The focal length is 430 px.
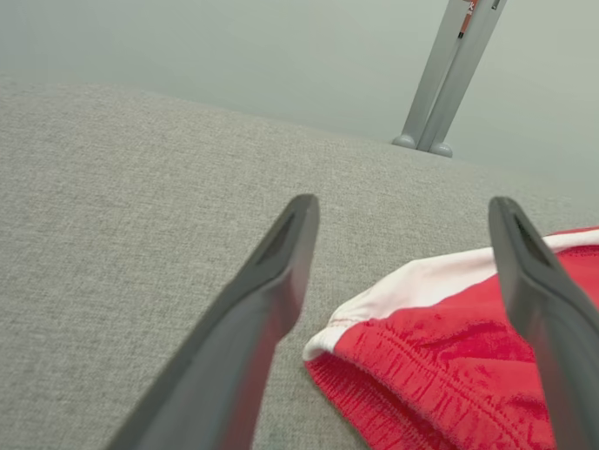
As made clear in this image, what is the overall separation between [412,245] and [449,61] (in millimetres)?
449

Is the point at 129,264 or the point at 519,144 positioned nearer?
the point at 129,264

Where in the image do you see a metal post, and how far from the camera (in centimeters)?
(469, 19), 54.9 centimeters

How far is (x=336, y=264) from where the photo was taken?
233mm

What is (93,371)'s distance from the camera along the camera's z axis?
0.177 meters

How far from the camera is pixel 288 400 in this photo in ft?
0.579

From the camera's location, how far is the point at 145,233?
231 mm

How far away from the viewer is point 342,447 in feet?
0.545

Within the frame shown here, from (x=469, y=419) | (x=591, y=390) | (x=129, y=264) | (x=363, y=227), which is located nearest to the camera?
(x=591, y=390)

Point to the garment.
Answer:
[442,358]

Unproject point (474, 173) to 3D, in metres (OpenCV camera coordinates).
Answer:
(0.156, -0.046, 0.357)

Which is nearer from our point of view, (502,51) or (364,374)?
(364,374)

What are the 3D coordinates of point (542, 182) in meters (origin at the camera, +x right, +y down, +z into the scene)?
(0.236, -0.040, 0.374)

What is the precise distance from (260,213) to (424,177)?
14.8 centimetres

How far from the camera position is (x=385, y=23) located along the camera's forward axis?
0.565m

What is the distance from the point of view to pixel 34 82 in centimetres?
34.1

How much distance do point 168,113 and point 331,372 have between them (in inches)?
9.39

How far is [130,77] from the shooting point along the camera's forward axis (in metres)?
0.659
